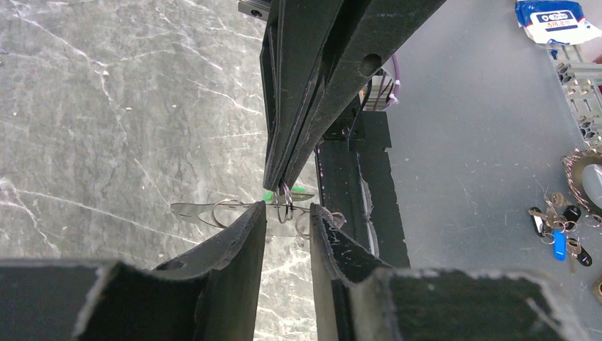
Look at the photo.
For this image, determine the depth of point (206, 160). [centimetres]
About 45.4 centimetres.
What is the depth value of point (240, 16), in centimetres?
It's about 54.3 centimetres away.
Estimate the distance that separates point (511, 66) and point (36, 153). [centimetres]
About 81.9 centimetres.
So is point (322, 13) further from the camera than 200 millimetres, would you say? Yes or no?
no
